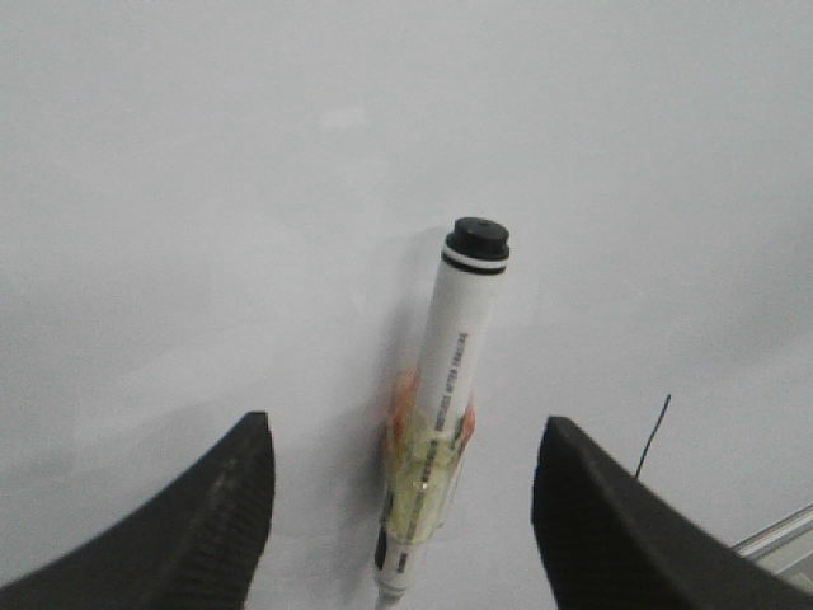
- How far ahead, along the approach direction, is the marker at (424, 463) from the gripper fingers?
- around 35 mm
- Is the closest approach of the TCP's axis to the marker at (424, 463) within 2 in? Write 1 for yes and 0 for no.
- 1
